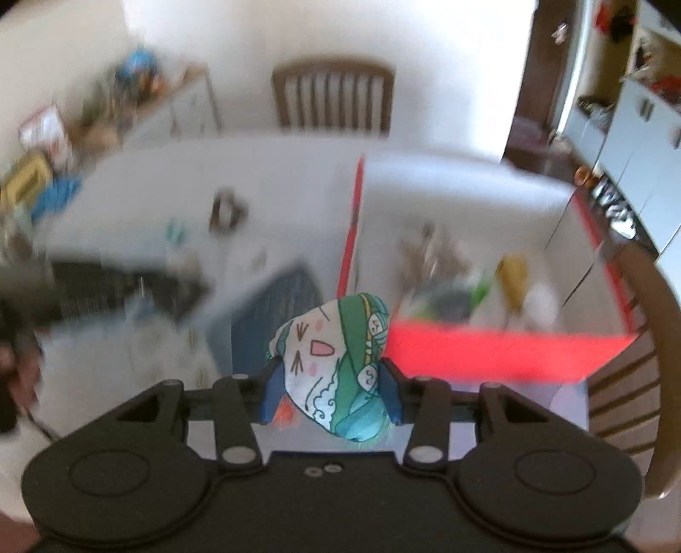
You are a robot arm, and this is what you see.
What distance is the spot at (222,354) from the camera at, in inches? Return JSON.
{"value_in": 12.8}
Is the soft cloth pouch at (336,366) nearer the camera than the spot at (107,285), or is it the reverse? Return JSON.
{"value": "soft cloth pouch at (336,366)"}
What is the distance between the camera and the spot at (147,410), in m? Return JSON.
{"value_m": 0.075}
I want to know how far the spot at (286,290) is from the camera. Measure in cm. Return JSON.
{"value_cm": 37.3}
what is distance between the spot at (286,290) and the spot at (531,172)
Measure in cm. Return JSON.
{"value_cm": 225.7}
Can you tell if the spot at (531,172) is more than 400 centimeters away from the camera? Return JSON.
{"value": false}
